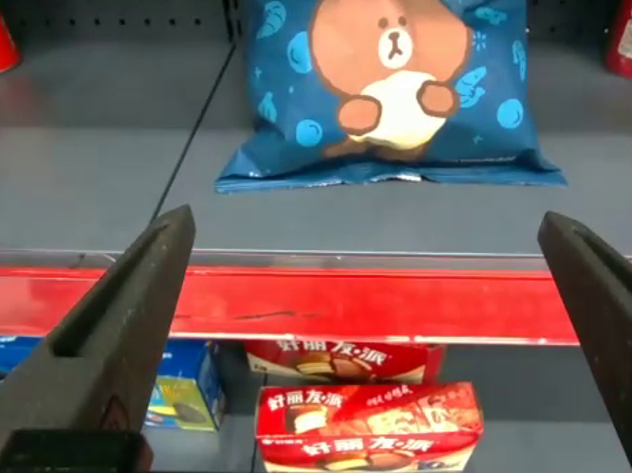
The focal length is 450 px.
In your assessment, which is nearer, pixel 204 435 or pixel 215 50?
pixel 215 50

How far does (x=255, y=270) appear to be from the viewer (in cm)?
24.0

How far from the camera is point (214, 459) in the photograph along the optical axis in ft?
1.77

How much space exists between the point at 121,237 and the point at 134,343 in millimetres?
189

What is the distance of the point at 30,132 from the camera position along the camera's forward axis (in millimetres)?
342

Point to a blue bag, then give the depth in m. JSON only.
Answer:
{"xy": [382, 79], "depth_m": 0.240}

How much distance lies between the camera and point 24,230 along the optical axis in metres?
0.27

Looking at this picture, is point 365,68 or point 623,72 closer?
point 365,68

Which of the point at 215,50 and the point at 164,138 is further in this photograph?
the point at 215,50

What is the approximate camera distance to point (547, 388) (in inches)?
21.76

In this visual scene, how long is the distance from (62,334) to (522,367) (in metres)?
0.60

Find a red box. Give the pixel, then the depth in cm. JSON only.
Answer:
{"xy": [368, 415], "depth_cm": 48.2}

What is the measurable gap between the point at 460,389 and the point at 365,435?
0.12m

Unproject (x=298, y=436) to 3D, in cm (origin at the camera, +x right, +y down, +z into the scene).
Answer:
(-1.7, 21.0, 47.2)

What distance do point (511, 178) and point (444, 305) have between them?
0.320 feet

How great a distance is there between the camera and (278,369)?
58.9 cm

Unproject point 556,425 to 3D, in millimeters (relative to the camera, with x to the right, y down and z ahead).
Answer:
(290, 227, 523)

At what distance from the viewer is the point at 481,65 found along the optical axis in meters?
0.24

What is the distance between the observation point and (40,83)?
15.64 inches
